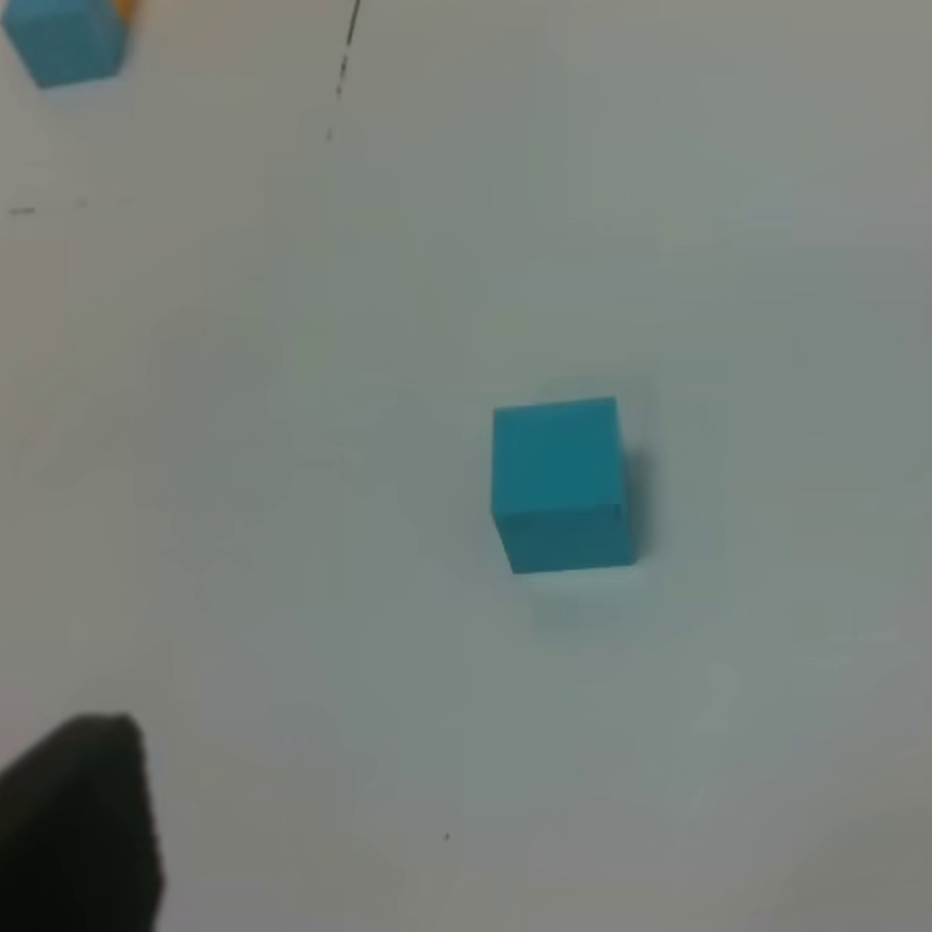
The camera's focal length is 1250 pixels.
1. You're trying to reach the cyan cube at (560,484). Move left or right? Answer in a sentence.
Aligning the TCP with the cyan cube at (560,484) requires a shift to the right.
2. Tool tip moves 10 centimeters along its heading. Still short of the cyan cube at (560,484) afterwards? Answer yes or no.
yes
